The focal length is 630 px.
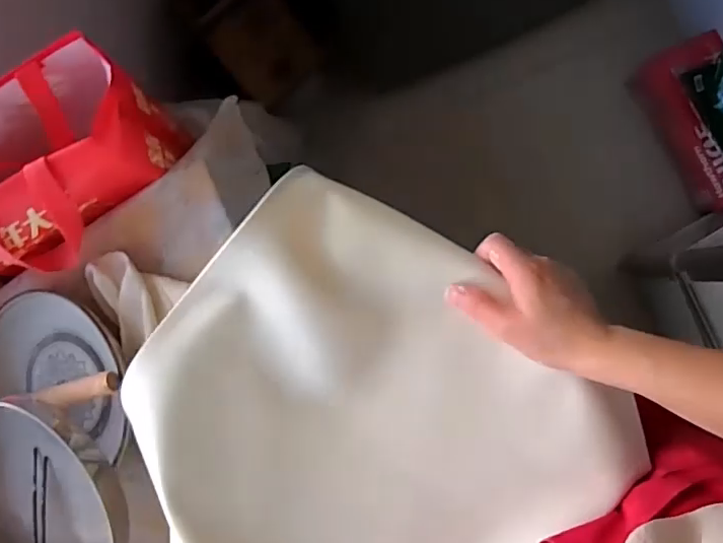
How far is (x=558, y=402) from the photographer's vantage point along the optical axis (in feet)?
1.511

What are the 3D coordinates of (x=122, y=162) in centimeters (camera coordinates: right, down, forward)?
(-24.3, -10.6, 58.9)

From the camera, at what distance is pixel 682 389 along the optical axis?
0.379 meters

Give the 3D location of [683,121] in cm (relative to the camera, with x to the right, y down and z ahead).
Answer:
(66.3, -31.9, 115.2)

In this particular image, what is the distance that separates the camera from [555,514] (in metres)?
0.456

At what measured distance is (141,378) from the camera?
45.8 cm

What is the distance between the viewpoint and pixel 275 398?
0.455 metres

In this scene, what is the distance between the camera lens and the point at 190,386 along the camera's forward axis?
44.7cm

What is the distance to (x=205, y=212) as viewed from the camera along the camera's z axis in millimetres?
673

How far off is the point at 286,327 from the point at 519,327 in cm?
16.6

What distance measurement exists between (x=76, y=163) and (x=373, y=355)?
0.337m

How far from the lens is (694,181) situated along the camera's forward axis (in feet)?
3.856

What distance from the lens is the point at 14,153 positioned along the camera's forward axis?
0.686 metres

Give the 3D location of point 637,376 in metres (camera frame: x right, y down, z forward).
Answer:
(0.187, 0.073, 0.393)
